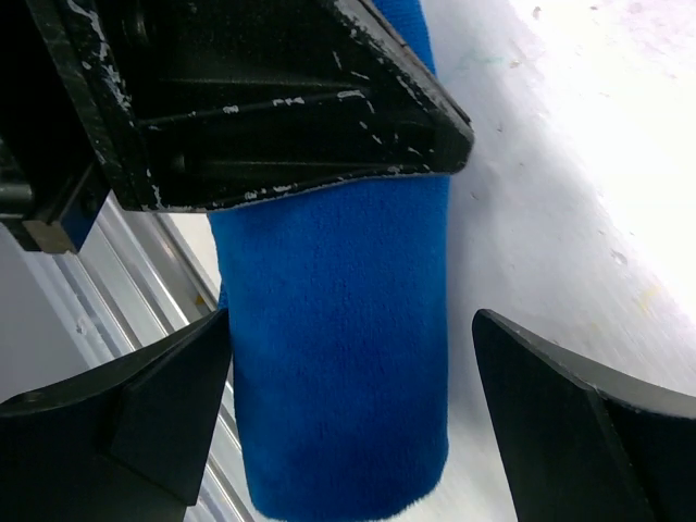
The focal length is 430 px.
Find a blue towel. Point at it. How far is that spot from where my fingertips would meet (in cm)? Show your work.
Where the fingertips would meet: at (352, 319), depth ≈ 14.9 cm
Blue towel: at (332, 272), depth ≈ 11.2 cm
Forward = object depth − fingertip depth = 11.2 − 14.9 = -3.7 cm
Right of the fingertips ≈ -0.5 cm
Down from the fingertips ≈ -1.7 cm
Total distance = √(forward² + right² + down²) = √((-3.7)² + (-0.5)² + (-1.7)²) = 4.1 cm
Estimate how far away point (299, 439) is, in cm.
11.7
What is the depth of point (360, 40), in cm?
8.8
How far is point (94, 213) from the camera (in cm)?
9.1
